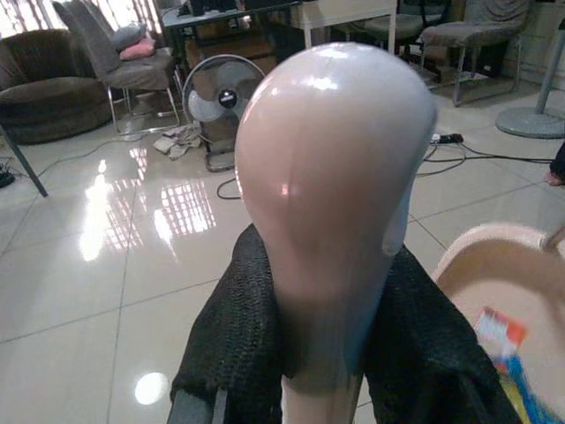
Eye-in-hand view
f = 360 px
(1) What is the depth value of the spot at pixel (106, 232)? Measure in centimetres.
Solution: ~132.1 cm.
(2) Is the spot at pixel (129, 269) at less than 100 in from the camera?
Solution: Yes.
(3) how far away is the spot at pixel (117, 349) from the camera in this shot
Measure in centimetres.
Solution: ~94.0 cm.
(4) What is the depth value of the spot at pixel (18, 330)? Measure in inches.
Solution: ~39.9 in.
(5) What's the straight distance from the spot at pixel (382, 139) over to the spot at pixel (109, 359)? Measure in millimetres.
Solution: ~1055 mm.
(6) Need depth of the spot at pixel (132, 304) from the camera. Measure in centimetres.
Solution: ~103.9 cm.
